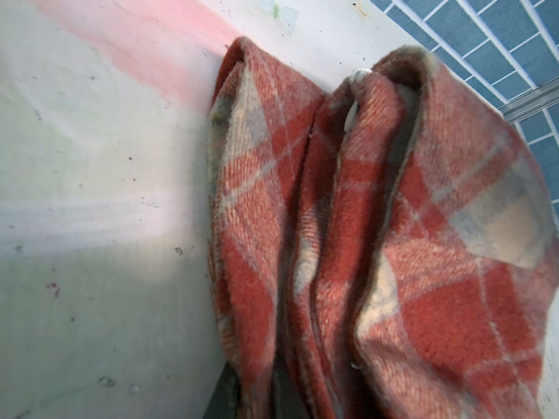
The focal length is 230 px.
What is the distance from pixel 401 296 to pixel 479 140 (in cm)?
6.3

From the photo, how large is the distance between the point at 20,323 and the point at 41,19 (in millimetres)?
111

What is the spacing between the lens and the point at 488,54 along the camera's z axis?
1.514 feet

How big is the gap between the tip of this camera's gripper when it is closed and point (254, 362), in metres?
0.02

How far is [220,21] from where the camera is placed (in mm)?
152

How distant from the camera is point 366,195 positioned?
10.0cm

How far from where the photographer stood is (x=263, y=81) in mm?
108

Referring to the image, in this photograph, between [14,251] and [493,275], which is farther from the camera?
[493,275]

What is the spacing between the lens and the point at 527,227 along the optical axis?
4.12 inches

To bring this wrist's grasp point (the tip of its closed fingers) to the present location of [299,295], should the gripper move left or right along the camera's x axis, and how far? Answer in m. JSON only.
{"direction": "right", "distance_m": 0.019}

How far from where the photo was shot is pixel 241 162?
9.3 centimetres

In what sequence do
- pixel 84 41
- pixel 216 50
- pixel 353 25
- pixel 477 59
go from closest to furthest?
pixel 84 41 → pixel 216 50 → pixel 353 25 → pixel 477 59

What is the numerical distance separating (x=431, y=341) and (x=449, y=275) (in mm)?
25

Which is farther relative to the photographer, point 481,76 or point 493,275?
point 481,76

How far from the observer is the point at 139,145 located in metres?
0.10

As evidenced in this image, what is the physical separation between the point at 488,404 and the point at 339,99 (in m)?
0.14

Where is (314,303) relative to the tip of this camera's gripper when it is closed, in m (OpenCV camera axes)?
(0.025, -0.023, 0.002)

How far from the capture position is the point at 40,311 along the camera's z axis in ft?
0.21

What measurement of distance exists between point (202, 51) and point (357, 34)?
7.75 inches

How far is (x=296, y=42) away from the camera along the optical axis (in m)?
0.20

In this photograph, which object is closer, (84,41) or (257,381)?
(257,381)

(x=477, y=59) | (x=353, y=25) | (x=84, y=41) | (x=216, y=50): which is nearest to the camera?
(x=84, y=41)

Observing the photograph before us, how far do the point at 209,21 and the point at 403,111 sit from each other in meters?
0.12

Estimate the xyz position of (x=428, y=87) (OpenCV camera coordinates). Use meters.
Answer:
(0.055, -0.042, 0.099)

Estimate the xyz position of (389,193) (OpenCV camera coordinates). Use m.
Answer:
(0.043, -0.005, 0.101)

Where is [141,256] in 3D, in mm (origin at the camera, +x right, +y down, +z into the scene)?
(-54, 17, 85)

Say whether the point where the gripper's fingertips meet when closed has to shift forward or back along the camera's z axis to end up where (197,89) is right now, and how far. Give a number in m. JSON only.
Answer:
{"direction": "forward", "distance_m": 0.036}
